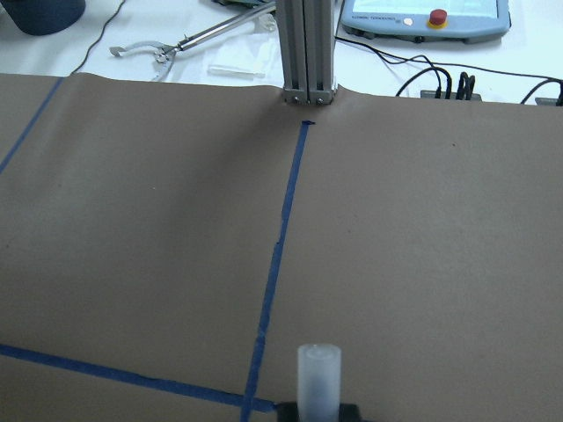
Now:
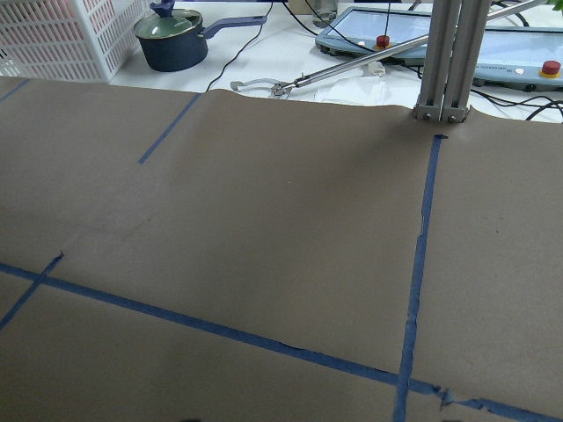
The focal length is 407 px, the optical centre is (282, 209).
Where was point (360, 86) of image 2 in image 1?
[248, 46]
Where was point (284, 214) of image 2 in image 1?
[147, 228]
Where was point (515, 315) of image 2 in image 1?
[353, 321]
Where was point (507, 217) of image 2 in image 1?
[360, 215]
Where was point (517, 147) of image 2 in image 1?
[381, 130]
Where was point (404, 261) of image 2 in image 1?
[259, 273]
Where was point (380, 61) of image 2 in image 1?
[270, 13]
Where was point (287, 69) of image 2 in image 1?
[174, 24]
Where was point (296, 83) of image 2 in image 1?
[180, 47]
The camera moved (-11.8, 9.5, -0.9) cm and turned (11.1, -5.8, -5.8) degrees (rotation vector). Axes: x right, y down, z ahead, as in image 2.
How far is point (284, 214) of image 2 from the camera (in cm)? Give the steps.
In image 1: (147, 228)
Lens distortion: small
Corrected for the turn = (147, 228) rotated by (-11.1, 5.8, 5.8) degrees = (184, 295)
Shift in x = 184 - 284 = -100 px
Pixels from centre = 184 - 282 = -98 px
Depth = (focal length · move right - pixels from centre · move ahead) / shift = (407 · (-11.8) - (-98) · (-0.9)) / (-100) = (-4802.6 - 88.2) / (-100) = -4890.8 / (-100) = 48.9 cm
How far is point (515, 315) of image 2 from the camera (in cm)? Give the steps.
In image 1: (353, 321)
Lens distortion: small
Corrected for the turn = (353, 321) rotated by (-11.1, 5.8, 5.8) degrees = (387, 425)
Shift in x = 387 - 515 = -128 px
Pixels from centre = 387 - 282 = 105 px
Depth = (focal length · move right - pixels from centre · move ahead) / shift = (407 · (-11.8) - 105 · (-0.9)) / (-128) = (-4802.6 - (-94.5)) / (-128) = -4708.1 / (-128) = 36.8 cm
